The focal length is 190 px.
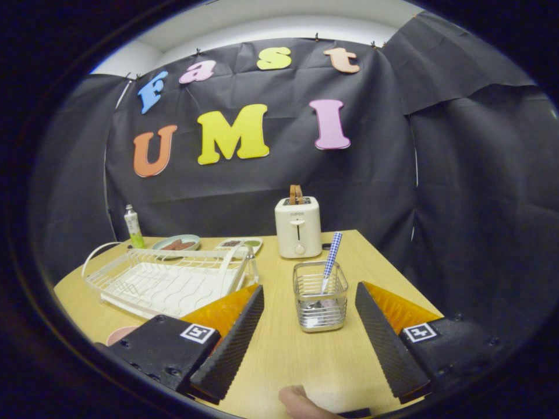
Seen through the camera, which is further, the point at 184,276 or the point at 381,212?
the point at 381,212

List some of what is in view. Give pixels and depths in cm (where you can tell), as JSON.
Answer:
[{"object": "cream toaster", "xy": [299, 227], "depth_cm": 48.9}, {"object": "small bottle", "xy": [134, 227]}, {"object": "tray", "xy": [254, 244]}, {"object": "basket", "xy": [319, 303], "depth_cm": 21.5}, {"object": "dish rack", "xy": [168, 280], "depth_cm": 36.9}, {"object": "round dish", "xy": [176, 243], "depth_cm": 68.2}]

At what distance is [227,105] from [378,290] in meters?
0.996

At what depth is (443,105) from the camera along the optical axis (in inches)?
15.97

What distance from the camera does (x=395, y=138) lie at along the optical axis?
2.402ft

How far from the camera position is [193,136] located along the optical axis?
2.628ft

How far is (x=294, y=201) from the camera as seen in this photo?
566mm

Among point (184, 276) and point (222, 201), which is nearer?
point (184, 276)

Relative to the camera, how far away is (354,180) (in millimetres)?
804

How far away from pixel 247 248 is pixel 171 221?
0.680 m

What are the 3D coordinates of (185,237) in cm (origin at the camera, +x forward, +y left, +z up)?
(73.9, 41.6, -13.2)

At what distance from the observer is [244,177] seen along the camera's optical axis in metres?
0.829

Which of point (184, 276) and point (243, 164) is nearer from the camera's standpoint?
point (184, 276)

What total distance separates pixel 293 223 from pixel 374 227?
21.10 inches

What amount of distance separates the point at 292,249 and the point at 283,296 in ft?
0.615

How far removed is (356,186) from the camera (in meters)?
0.807

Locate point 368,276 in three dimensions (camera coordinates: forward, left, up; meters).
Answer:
(0.352, -0.190, -0.170)

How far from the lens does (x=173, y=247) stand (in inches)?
25.22
